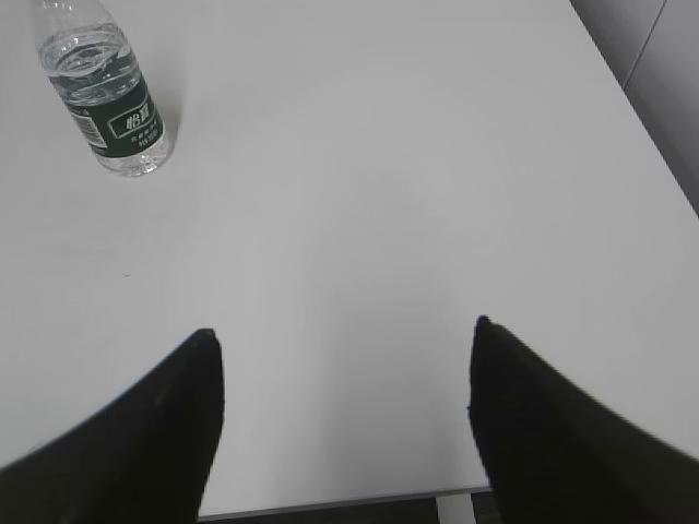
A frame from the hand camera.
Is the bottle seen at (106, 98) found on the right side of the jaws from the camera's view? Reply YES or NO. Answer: NO
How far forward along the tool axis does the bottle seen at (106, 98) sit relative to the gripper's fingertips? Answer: Something like 29.4 centimetres.
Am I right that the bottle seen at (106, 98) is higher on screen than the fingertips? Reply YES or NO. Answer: YES.
